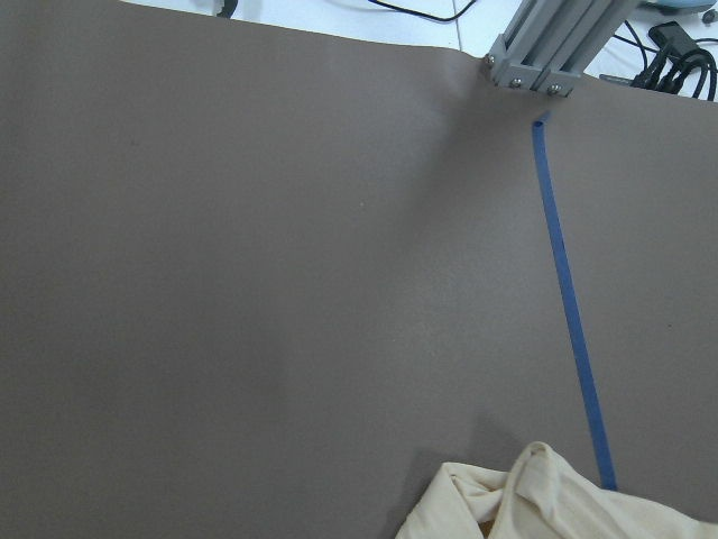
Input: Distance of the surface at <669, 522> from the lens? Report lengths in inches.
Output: Depth: 11.4 inches.
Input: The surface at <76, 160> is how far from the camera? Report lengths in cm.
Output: I'd estimate 30.1 centimeters.
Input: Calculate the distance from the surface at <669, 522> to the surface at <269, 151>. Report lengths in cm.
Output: My estimate is 32.0 centimeters.
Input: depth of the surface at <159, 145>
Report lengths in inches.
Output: Approximately 12.5 inches.
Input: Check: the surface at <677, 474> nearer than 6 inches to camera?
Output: no
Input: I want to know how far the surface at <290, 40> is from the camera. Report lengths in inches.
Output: 14.8 inches or so.
